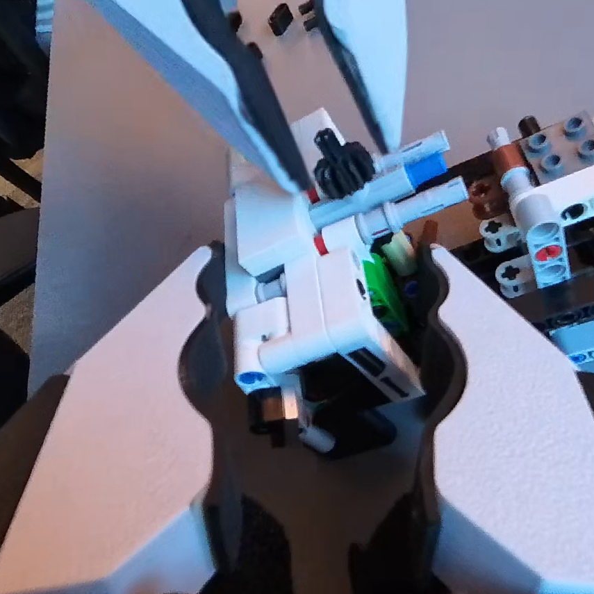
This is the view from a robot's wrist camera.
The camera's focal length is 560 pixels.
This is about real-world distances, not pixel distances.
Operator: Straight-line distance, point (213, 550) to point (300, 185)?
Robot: 7.4 centimetres
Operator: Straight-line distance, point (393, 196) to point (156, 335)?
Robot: 6.0 centimetres
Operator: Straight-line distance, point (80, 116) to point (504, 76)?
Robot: 26.3 centimetres
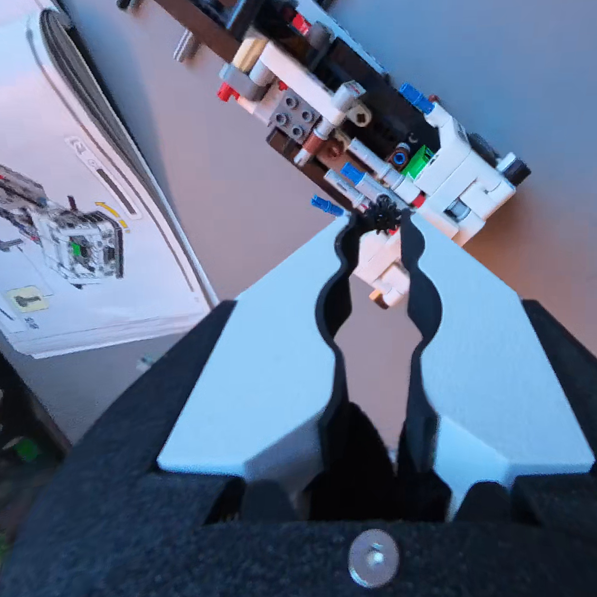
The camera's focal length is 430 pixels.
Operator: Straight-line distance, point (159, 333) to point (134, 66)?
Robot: 17.3 centimetres
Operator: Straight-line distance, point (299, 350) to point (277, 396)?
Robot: 1.1 centimetres
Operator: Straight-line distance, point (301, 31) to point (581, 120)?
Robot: 13.3 centimetres
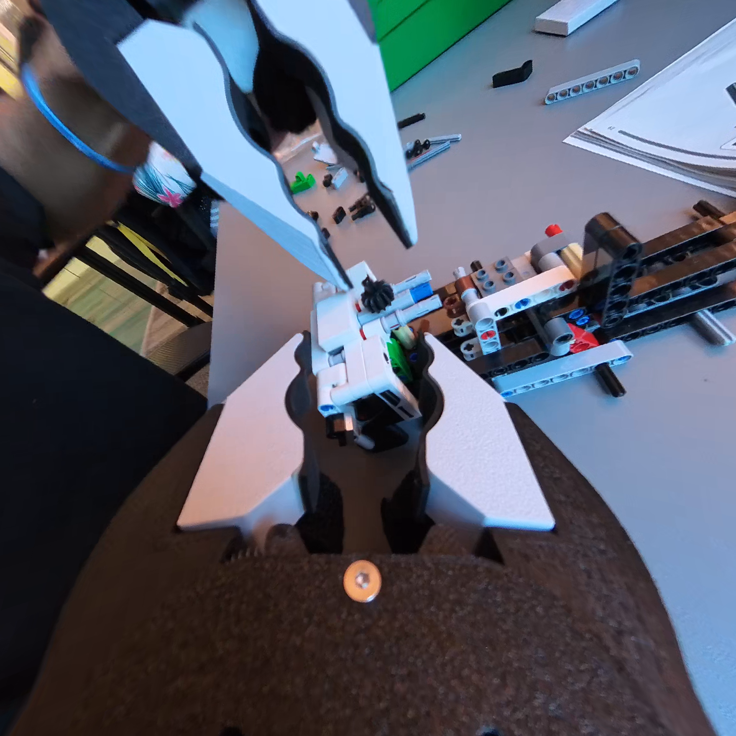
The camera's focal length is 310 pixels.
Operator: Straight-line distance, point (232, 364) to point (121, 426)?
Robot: 8.9 centimetres
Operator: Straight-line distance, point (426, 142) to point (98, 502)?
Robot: 37.0 centimetres
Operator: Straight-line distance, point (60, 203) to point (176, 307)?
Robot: 40.9 centimetres
